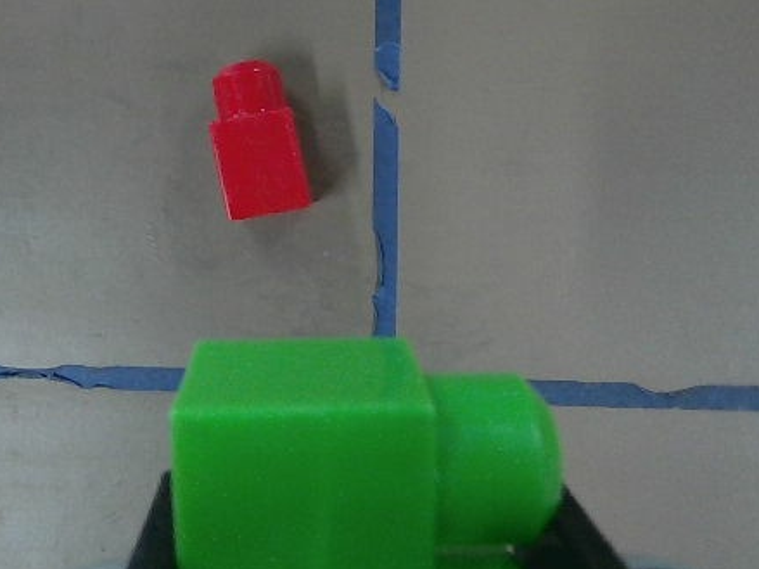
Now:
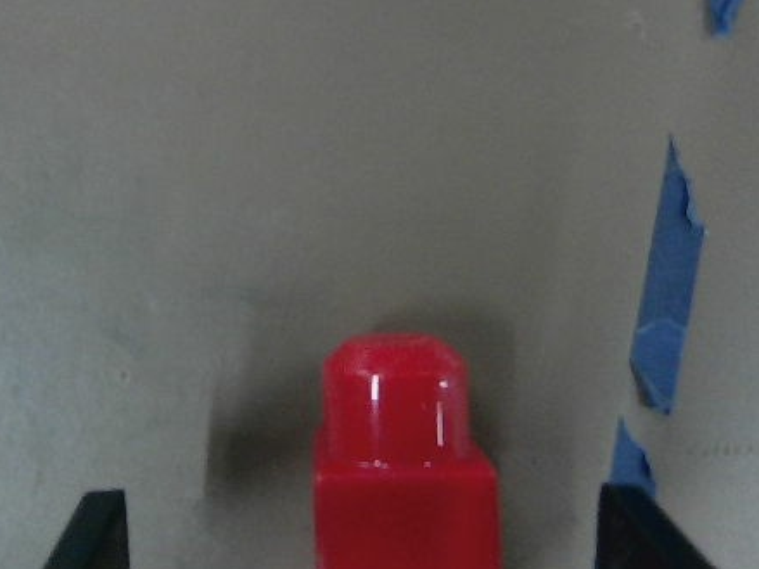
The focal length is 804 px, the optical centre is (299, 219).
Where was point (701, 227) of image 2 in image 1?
out of view
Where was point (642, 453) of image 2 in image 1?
[388, 114]
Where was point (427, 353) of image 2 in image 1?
[259, 62]
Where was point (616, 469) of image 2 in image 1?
[376, 124]
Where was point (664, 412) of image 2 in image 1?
[395, 90]
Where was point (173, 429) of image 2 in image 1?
[150, 140]
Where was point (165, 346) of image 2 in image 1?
[139, 98]
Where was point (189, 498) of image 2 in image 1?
[164, 174]
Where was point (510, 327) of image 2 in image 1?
[311, 59]
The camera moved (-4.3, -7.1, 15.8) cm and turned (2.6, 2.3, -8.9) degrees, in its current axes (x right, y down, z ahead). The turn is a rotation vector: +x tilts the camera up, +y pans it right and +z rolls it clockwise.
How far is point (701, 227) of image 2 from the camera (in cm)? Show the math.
Match in image 1: out of view, so can't triangulate
Estimated depth ≈ 16.3 cm
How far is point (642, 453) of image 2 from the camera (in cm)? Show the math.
Match in image 1: (388, 114)
Lens distortion: small
Corrected for the turn = (388, 114) rotated by (-2.6, -2.3, 8.9) degrees = (367, 164)
Shift in y = 164 - 453 = -289 px
Pixels from centre = 164 - 219 = -55 px
Depth = (focal length * move down - pixels from centre * move ahead) / shift = (804 * (-7.1) - (-55) * 15.8) / (-289) = (-5708.4 - (-869)) / (-289) = -4839.4 / (-289) = 16.7 cm
